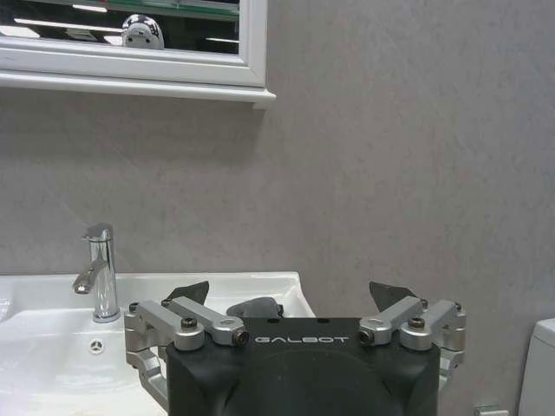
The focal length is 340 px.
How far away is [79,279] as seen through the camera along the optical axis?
560 mm

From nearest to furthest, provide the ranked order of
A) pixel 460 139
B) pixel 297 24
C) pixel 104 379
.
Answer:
pixel 104 379 < pixel 297 24 < pixel 460 139

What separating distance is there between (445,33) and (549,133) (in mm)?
383

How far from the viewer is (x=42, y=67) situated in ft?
1.81

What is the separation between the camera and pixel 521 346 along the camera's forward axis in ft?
3.11

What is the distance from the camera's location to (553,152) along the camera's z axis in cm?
86.5

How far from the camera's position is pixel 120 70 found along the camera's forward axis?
1.877ft

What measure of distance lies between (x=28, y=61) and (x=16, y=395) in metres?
0.57

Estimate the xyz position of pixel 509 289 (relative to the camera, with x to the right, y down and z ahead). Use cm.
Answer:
(64.1, 21.4, 91.2)

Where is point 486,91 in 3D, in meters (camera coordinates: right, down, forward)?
(0.513, -0.287, 0.808)

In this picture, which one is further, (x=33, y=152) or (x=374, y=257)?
(x=374, y=257)

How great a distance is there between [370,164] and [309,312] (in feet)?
1.22

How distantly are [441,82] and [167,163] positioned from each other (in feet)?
2.14

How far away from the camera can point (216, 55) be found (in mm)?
604

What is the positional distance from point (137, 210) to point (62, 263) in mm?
196

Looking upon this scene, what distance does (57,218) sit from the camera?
69.8 cm

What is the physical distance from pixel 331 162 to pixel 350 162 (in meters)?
0.05

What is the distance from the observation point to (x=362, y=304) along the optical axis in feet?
2.79

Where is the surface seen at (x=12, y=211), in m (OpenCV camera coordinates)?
(-0.531, 0.001, 0.682)

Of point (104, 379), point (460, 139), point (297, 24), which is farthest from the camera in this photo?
point (460, 139)

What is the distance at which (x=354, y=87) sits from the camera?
0.76m

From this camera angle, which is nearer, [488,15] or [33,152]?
[33,152]
